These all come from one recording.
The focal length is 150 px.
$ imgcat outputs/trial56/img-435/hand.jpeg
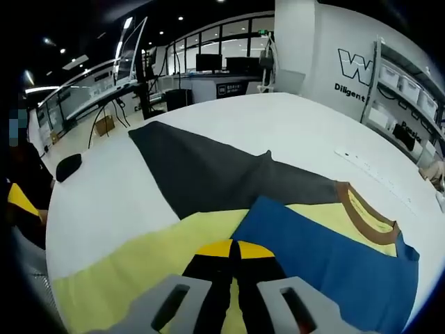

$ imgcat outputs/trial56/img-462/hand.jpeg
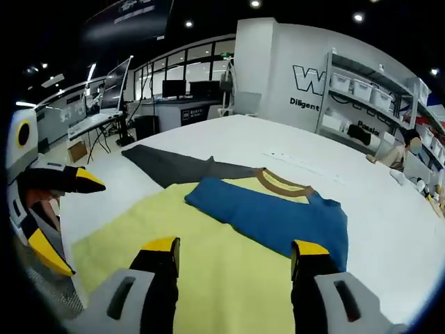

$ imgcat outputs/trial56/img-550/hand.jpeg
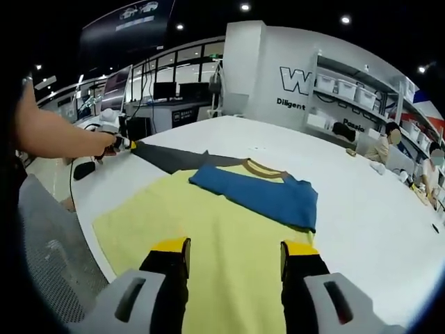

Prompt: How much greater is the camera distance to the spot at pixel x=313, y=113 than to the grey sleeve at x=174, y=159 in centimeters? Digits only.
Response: 135.9

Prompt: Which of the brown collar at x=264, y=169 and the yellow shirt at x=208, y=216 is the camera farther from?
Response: brown collar

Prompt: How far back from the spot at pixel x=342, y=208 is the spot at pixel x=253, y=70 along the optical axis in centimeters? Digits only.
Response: 170.0

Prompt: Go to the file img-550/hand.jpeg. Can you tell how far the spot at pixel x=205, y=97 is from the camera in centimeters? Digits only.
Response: 260.4

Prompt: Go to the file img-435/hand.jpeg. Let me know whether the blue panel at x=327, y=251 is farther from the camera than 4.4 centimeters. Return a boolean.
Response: True

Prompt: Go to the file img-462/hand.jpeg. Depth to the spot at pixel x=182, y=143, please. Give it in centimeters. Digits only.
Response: 48.7

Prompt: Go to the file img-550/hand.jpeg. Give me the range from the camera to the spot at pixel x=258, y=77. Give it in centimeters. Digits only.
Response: 217.5

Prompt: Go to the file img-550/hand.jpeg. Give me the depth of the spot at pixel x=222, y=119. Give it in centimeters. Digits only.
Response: 103.1

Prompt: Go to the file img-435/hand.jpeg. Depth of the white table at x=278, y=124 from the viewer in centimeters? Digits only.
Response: 33.2

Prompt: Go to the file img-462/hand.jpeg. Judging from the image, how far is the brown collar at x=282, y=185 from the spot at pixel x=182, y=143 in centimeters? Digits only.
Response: 35.5

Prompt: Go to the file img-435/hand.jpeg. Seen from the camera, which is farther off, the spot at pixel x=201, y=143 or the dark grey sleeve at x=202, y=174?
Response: spot at pixel x=201, y=143

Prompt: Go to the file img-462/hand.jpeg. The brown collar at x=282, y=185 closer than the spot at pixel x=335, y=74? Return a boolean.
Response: True

